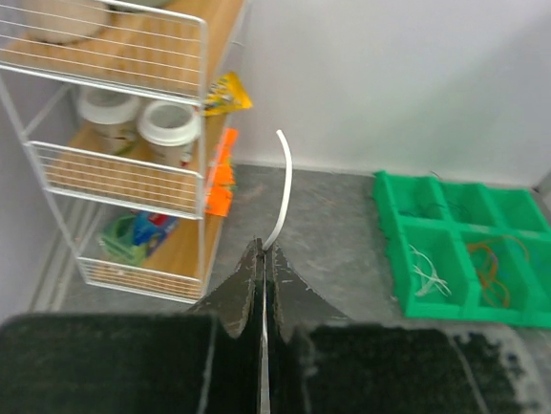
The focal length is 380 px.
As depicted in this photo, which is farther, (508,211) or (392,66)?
(508,211)

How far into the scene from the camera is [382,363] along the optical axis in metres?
0.03

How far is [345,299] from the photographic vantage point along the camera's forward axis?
27.51 inches

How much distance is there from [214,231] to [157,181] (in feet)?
0.93

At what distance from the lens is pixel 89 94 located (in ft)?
1.46

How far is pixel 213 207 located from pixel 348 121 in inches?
14.26

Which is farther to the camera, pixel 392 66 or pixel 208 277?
pixel 392 66

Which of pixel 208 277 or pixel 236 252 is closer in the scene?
pixel 208 277

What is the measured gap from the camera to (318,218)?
81.6 centimetres

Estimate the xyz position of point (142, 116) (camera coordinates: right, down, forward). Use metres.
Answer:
(-0.156, -0.106, 0.434)

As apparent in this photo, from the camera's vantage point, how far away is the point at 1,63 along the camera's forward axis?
33.0 cm

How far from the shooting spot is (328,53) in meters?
0.72

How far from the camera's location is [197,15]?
0.43 m

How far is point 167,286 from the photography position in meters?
0.64

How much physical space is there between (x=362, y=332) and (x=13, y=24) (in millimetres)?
430

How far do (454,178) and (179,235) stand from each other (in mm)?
741

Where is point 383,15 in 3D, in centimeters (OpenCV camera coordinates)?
(19.6, -34.8, 67.3)
